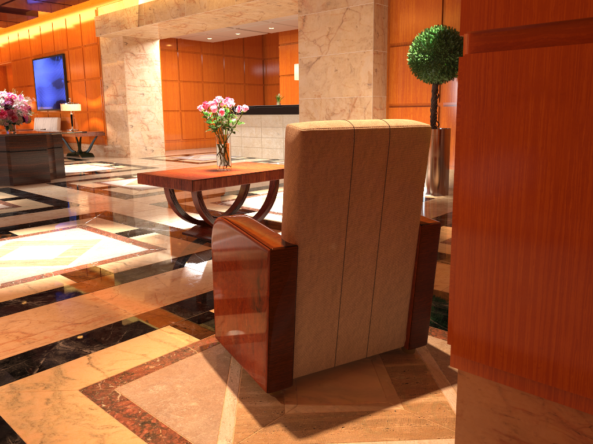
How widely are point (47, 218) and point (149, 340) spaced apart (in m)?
3.31

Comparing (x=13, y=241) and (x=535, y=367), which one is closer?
(x=535, y=367)

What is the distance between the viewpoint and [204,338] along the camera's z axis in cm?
230

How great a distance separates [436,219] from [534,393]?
362 centimetres

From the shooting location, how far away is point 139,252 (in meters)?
3.73

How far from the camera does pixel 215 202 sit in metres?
5.79

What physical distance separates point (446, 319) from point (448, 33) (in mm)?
4162

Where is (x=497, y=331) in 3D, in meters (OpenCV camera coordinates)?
(0.48, 0.31, 1.24)

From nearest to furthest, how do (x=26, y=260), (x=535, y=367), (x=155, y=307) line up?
(x=535, y=367)
(x=155, y=307)
(x=26, y=260)

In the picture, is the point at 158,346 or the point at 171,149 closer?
the point at 158,346

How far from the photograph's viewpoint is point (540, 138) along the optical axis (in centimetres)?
111

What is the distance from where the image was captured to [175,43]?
13800mm

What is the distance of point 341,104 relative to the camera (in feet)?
23.7

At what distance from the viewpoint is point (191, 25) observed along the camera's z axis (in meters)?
10.3

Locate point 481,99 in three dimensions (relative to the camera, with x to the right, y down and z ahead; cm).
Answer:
(43, -24, 119)

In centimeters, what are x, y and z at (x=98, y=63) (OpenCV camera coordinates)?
(-473, -331, 1227)

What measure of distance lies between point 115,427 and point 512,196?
4.56ft

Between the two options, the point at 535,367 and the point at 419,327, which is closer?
the point at 535,367

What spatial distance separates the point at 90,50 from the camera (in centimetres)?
1244

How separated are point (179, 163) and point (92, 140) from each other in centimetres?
397

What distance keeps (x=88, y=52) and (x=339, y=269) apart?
495 inches

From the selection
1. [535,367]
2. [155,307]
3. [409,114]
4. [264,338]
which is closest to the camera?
[535,367]

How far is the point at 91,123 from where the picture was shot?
1290 centimetres
